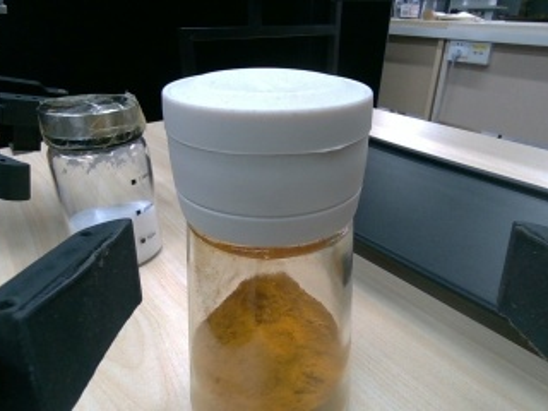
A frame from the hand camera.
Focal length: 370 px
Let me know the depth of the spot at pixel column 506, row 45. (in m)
1.330
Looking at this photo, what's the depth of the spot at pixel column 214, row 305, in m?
0.114
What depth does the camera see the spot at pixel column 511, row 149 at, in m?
0.474
